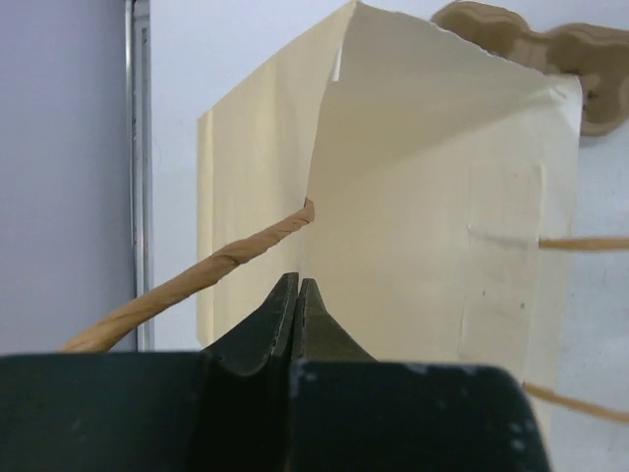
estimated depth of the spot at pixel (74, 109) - 18.8in.
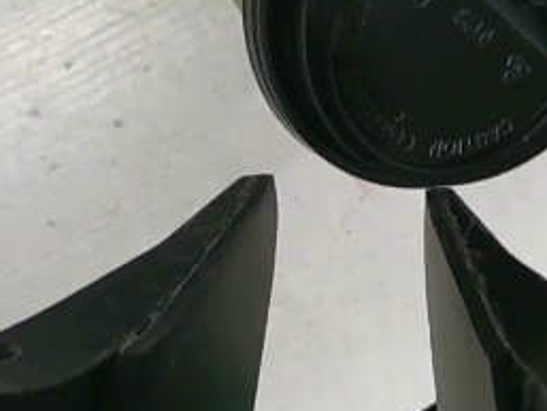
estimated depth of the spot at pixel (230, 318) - 4.4in.
